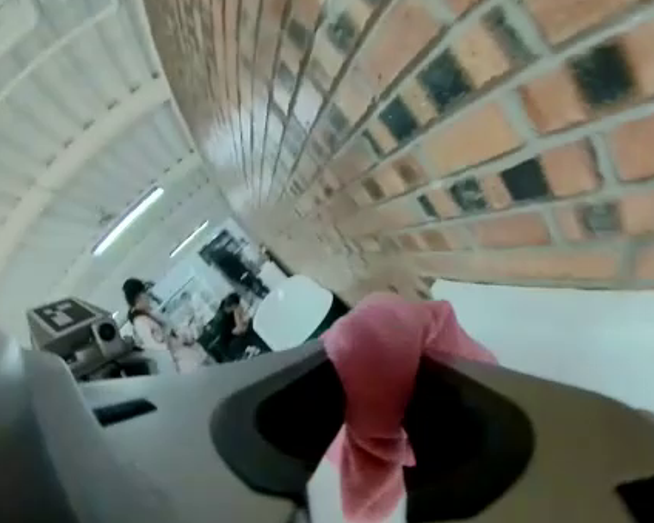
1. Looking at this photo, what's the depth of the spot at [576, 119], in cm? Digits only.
8.7
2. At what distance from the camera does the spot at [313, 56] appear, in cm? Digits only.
23.5
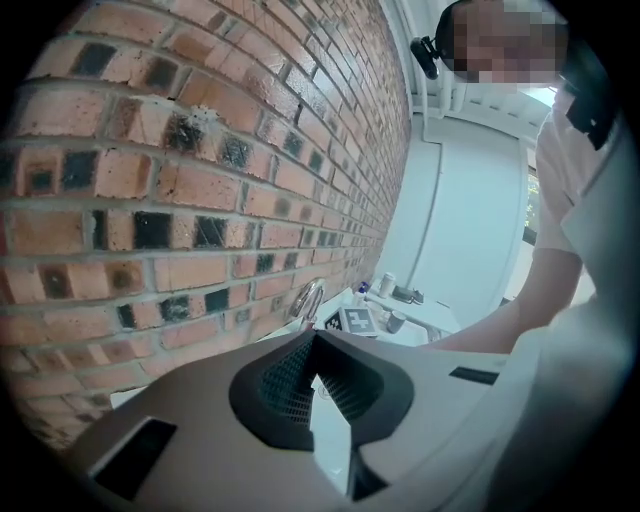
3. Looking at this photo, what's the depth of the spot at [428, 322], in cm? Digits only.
88.6
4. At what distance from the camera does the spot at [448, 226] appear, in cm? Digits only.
123.0
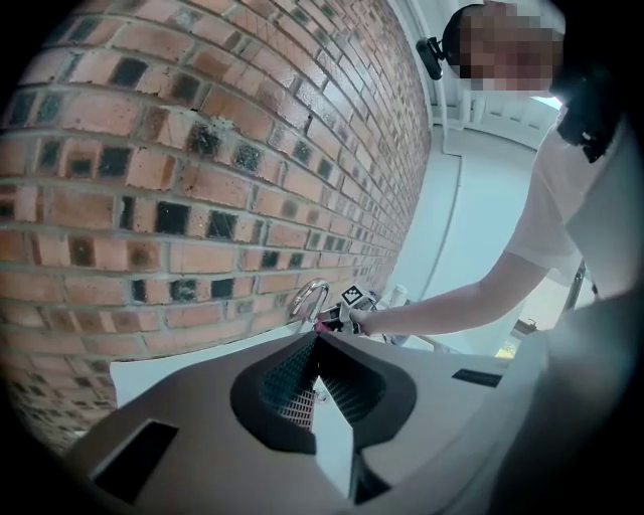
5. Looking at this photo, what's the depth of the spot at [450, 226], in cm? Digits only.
121.6
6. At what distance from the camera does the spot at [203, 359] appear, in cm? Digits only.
25.1
